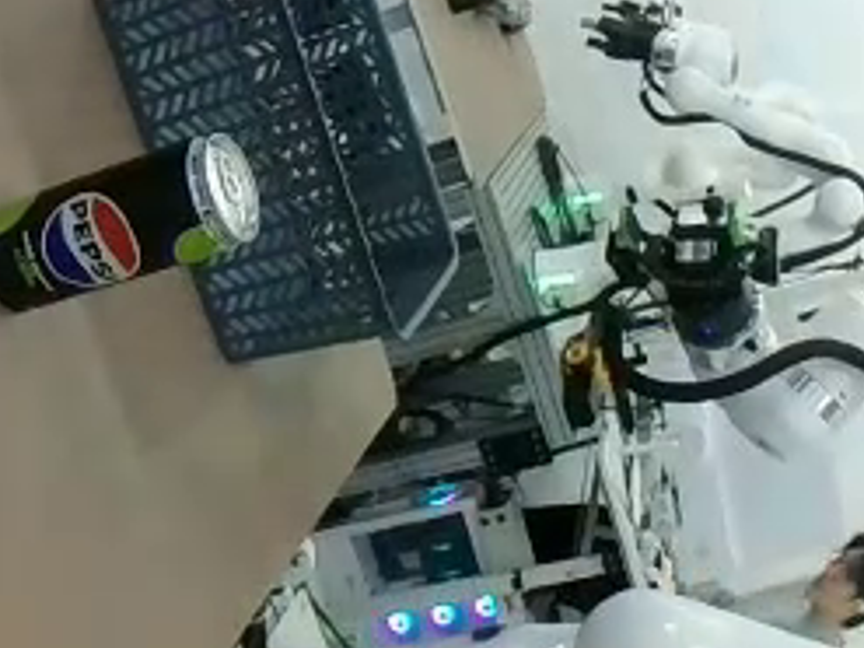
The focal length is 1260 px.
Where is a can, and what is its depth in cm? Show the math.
Position in the image: (180, 204)
Edges: (98, 172), (133, 279)
Size in the image = √((133 - 98)² + (279 - 172)²) = 113 px
Real size ≈ 5.4 cm
Depth = focal length · real size / size in the image = 1260 · 5.4 / 113 = 60.2 cm
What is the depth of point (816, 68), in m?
4.179
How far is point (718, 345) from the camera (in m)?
1.128
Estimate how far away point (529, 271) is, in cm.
270.7
